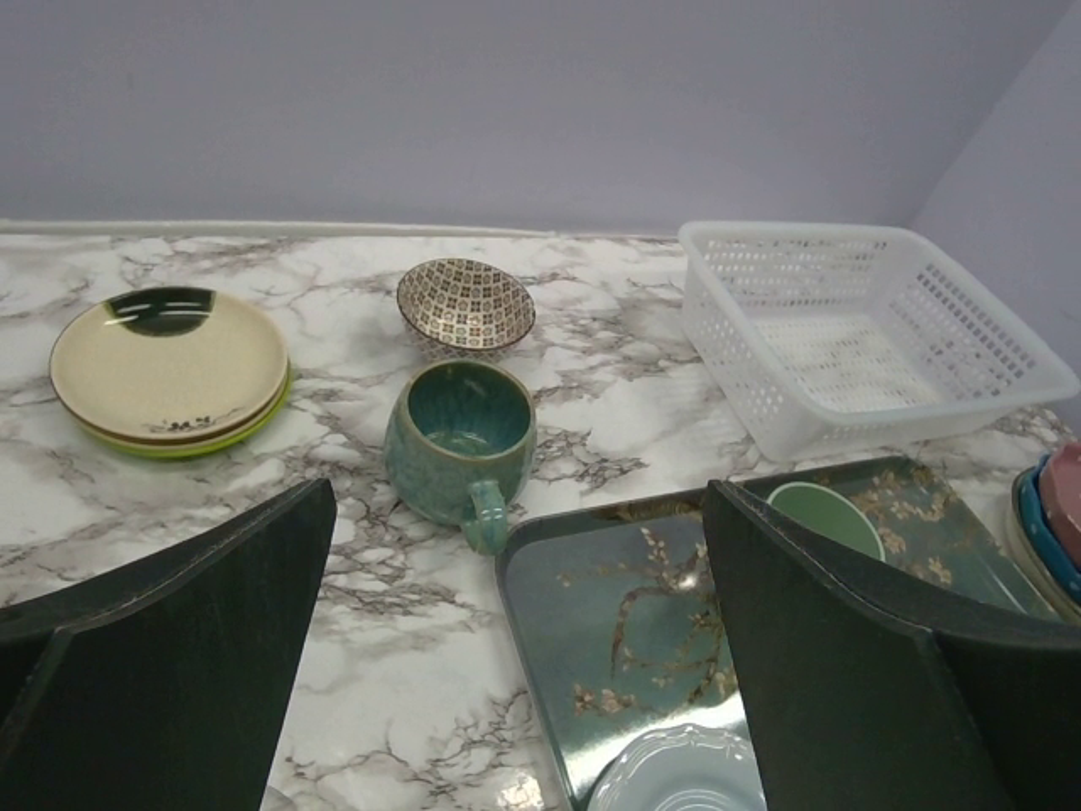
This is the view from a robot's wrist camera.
Q1. If a curtain were drawn across the photo starting from the right edge, would the cream plate at (x=162, y=364) be hidden before the centre is?
A1. no

Q2. If the image centre were the origin and the x-axis pointed left, would the cream plate at (x=162, y=364)'s x value be positive or negative?
A2. positive

